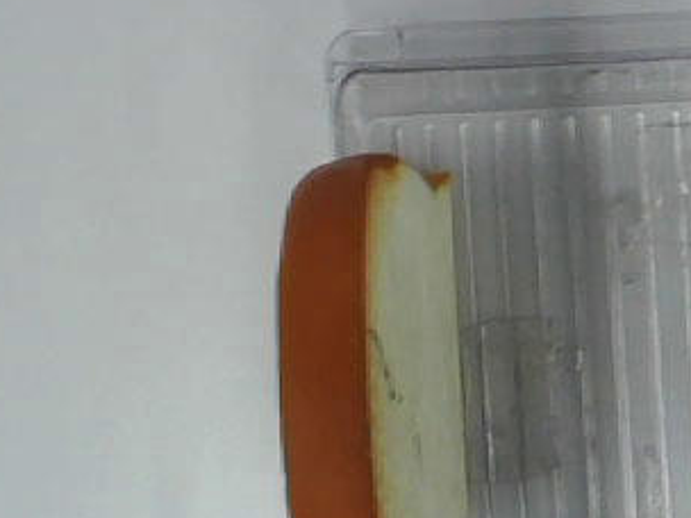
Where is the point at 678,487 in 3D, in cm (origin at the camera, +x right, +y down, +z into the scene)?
(10.6, 7.3, 34.5)

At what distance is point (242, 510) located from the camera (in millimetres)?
353

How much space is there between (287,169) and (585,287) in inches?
3.97

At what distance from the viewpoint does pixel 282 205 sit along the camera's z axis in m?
0.356

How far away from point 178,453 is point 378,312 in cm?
14.6

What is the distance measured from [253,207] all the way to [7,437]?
10.3cm

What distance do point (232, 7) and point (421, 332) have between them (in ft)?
0.440

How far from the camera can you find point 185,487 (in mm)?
354

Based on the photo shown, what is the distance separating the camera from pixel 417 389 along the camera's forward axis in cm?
27.1

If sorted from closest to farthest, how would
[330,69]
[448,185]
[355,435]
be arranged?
[355,435], [330,69], [448,185]

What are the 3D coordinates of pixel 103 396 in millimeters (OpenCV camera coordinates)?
(-74, 43, 356)

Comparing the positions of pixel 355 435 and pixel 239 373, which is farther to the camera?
pixel 239 373

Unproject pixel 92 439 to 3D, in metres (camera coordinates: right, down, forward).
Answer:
(-0.077, 0.056, 0.356)

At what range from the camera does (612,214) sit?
350mm

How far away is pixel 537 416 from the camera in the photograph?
0.349 m

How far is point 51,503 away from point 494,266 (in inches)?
6.10

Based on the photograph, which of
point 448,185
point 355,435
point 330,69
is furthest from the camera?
point 448,185

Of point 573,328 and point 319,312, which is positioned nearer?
point 319,312

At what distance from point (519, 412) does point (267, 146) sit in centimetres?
11.5

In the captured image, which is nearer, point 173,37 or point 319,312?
point 319,312

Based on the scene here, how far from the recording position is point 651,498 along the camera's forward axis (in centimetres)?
34.6

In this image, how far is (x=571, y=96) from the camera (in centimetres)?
35.1

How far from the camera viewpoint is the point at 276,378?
1.161ft
